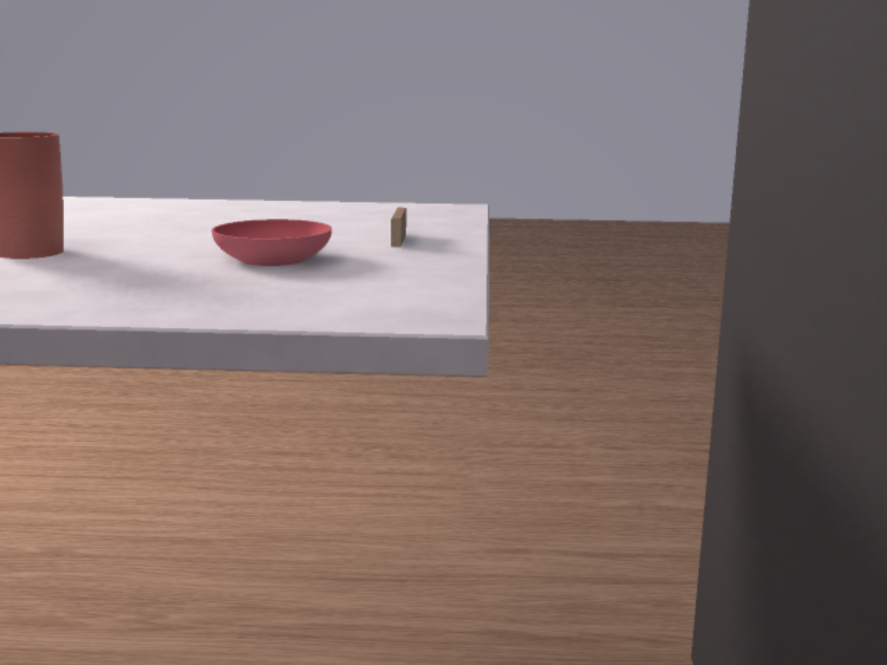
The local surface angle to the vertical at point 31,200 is 3°.
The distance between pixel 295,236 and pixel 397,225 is 10 cm.
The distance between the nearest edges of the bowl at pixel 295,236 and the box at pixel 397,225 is 7 cm.
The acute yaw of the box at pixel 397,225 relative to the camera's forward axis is 2°.
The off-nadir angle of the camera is 75°.
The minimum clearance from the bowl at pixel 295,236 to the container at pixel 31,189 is 15 cm.
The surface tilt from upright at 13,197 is 3°.
